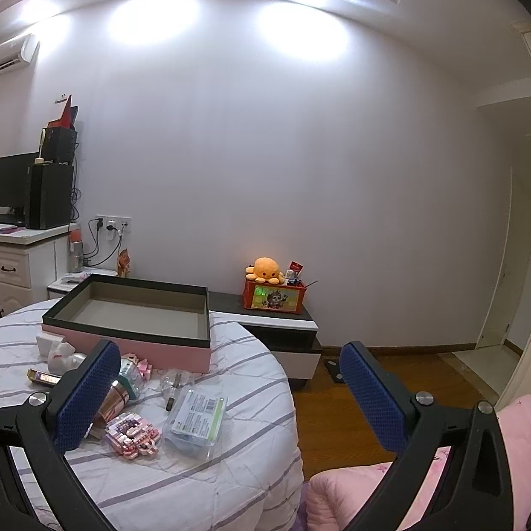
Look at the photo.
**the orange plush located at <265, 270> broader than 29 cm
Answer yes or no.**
no

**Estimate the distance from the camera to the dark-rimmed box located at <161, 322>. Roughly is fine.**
approximately 51 cm

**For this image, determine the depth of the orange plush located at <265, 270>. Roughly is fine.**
approximately 137 cm

